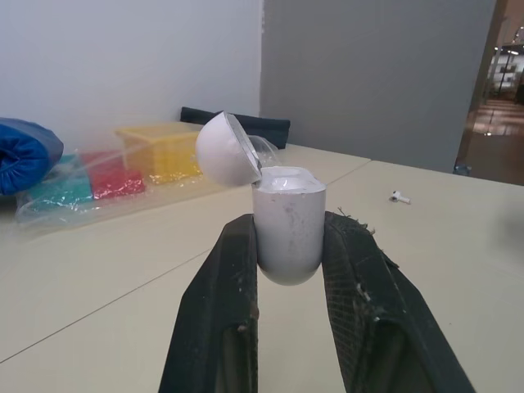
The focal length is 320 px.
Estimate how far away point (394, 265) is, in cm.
6.8
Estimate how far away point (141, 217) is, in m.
0.405
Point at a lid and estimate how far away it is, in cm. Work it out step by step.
Location: (228, 159)
Edge pixels: (208, 123), (242, 184)
Size in pixels = √((242 - 208)² + (184 - 123)²) = 70 px
True size ≈ 1.9 cm
Distance = focal length × true size / size in pixels = 320 × 1.9 / 70 = 8.7 cm
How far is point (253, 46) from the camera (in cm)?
92.4
